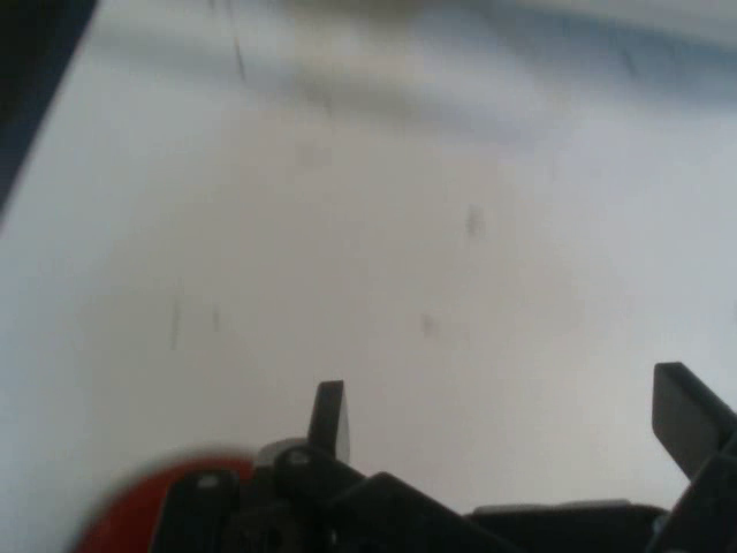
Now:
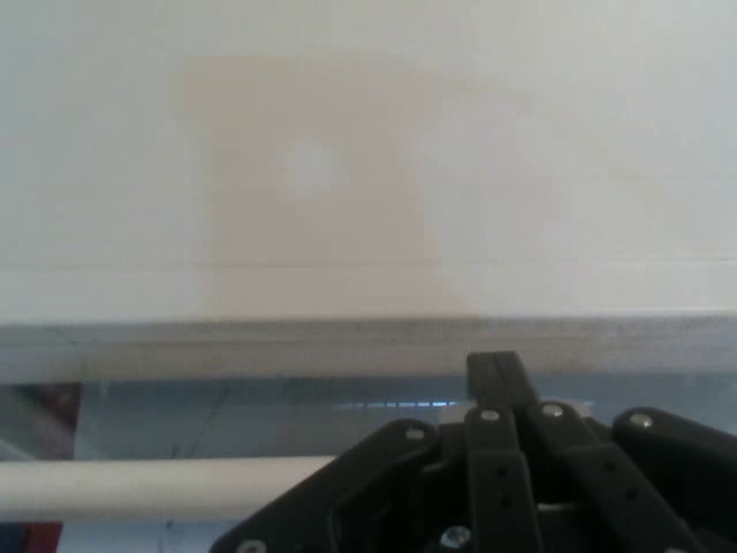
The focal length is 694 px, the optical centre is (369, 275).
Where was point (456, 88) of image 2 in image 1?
out of view
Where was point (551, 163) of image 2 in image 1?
out of view
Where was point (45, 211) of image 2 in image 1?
out of view
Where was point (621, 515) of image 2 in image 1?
on the gripper
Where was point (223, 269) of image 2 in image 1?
out of view
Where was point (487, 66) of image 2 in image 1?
out of view
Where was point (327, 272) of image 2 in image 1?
out of view
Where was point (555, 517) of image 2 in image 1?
on the gripper
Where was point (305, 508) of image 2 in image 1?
on the gripper
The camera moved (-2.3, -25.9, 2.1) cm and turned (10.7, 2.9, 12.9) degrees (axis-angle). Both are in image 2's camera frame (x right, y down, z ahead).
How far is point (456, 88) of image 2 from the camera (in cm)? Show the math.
Same point in image 1: out of view, so can't triangulate
Depth by eye ≈ 25.8 cm
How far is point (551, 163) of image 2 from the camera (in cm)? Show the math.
Same point in image 1: out of view, so can't triangulate
Depth by eye ≈ 24.5 cm
